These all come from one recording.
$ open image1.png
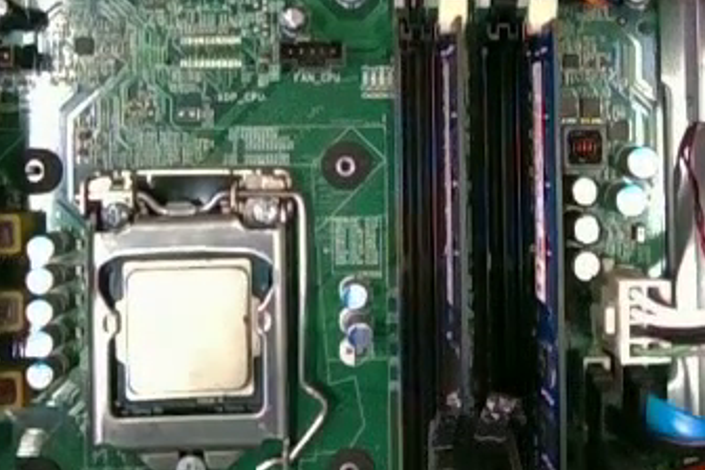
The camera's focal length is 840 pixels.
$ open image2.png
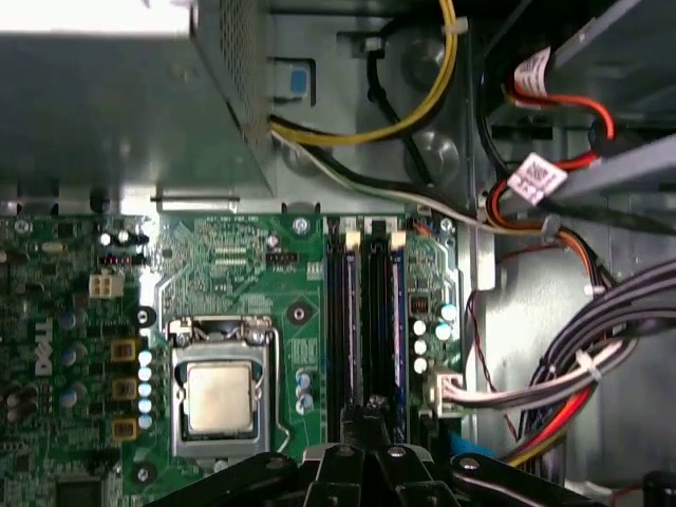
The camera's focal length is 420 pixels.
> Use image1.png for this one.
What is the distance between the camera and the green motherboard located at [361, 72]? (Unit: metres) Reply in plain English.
The green motherboard located at [361, 72] has a depth from the camera of 0.207 m.
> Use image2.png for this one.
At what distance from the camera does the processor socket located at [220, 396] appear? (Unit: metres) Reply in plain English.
Relative to the camera, the processor socket located at [220, 396] sits at a depth of 0.196 m.
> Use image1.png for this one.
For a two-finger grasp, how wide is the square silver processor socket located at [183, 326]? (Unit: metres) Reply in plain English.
A gripper closing on the square silver processor socket located at [183, 326] needs an opening of about 0.031 m.
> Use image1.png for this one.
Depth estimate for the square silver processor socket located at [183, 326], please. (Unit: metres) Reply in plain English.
The distance from the camera to the square silver processor socket located at [183, 326] comes out to 0.196 m.
